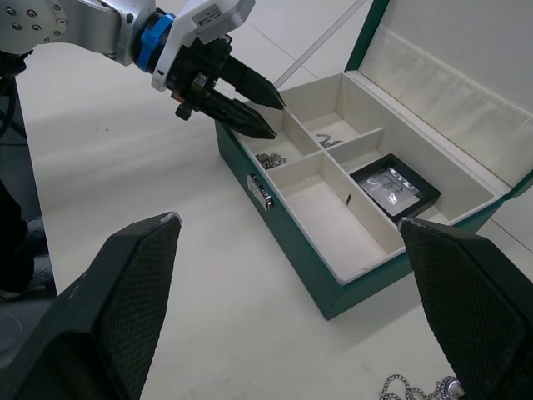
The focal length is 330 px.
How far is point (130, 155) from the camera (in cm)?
37.2
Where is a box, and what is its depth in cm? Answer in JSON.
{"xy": [420, 96], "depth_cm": 32.2}
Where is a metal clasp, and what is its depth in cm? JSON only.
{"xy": [256, 187], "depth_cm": 27.8}
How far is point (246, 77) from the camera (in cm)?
31.7
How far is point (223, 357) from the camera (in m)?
0.242
